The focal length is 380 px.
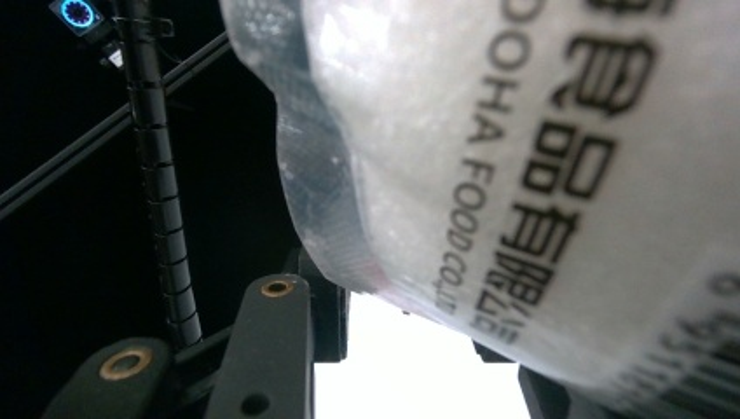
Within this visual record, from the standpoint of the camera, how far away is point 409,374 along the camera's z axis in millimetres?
315

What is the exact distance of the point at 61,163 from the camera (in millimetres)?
872

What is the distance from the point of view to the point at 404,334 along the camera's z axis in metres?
0.351

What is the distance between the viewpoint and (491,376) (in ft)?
0.890

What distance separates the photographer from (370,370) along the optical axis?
0.341 m
